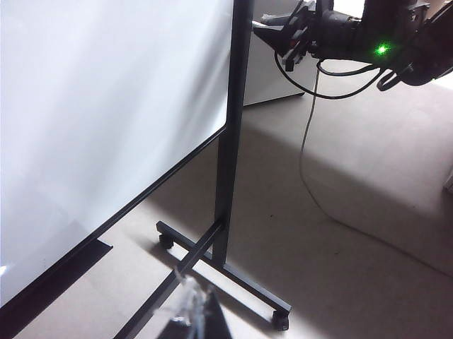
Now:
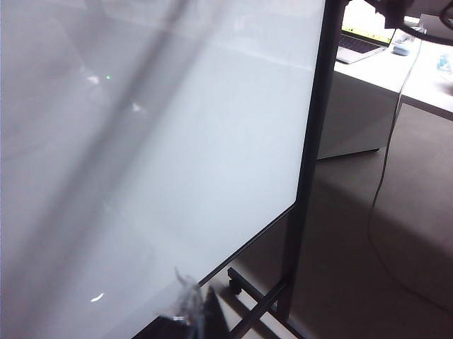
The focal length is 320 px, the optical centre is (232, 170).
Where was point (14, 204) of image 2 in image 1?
out of view
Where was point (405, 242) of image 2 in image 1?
[333, 179]
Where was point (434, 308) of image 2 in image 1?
[362, 237]
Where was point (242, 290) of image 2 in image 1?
[174, 243]
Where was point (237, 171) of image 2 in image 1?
[141, 57]
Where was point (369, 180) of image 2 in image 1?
[296, 123]
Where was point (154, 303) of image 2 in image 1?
[35, 252]
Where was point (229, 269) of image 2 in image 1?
[158, 223]
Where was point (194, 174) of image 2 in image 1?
[64, 41]
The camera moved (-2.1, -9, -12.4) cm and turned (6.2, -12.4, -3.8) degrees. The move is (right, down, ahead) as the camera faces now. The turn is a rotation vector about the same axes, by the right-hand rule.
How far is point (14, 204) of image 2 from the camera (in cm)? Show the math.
Match in image 1: out of view, so can't triangulate
Depth by eye ~ 28.2 cm
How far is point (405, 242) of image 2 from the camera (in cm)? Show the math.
Match in image 1: (333, 179)
Lens distortion: small
Corrected for the turn = (333, 179) rotated by (-6.2, 12.4, 3.8) degrees = (416, 227)
Parallax in y = 227 - 242 = -15 px
Pixels from centre = 227 - 170 = 57 px
Depth = (focal length * move down - pixels from centre * move ahead) / parallax = (320 * (-9) - 57 * (-12.4)) / (-15) = (-2880 - (-706.8)) / (-15) = -2173.2 / (-15) = 144.9 cm
